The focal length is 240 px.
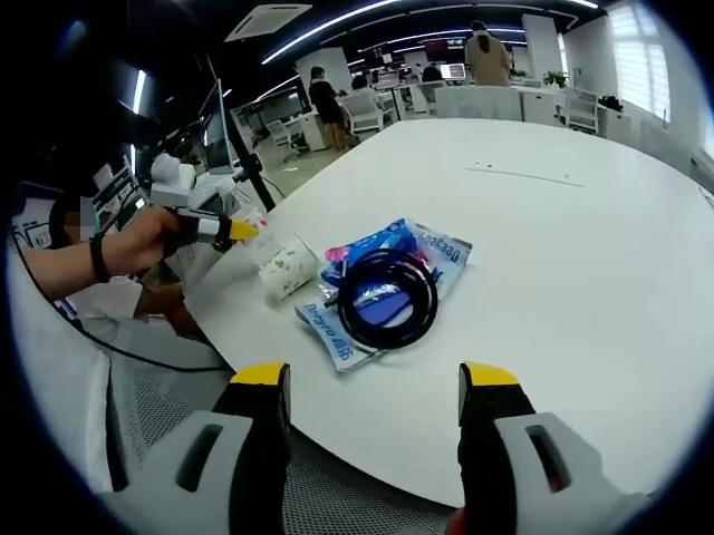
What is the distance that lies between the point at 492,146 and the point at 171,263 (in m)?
2.017

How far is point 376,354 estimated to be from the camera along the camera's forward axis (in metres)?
0.230

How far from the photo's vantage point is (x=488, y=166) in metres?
0.472

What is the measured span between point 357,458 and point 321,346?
0.449ft

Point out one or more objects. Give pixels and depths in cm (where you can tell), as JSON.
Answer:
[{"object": "bottle", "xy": [266, 239], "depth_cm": 35.4}, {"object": "thin strip", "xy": [524, 175], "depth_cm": 41.2}, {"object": "large white table", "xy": [558, 223], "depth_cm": 28.7}, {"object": "cup", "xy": [286, 269], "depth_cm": 30.4}, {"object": "blue packets", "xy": [396, 243], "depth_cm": 28.8}, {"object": "cable", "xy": [387, 302]}]

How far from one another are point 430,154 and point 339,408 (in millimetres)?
633

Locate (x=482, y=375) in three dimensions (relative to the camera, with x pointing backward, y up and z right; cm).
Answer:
(-8.8, -5.2, 5.2)

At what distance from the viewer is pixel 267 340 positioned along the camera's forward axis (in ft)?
0.931

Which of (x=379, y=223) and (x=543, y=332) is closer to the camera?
(x=543, y=332)

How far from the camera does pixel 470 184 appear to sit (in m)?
0.432

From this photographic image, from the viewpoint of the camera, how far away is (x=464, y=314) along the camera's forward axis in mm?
239

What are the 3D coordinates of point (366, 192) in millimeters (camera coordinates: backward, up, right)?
(-512, 153, -2)

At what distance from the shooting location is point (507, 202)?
36.0 centimetres

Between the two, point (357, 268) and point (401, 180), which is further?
point (401, 180)

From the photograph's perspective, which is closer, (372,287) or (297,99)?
(372,287)

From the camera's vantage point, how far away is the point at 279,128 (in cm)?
387.5

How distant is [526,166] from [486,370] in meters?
0.552

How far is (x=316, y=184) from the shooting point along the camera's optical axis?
64.1 centimetres
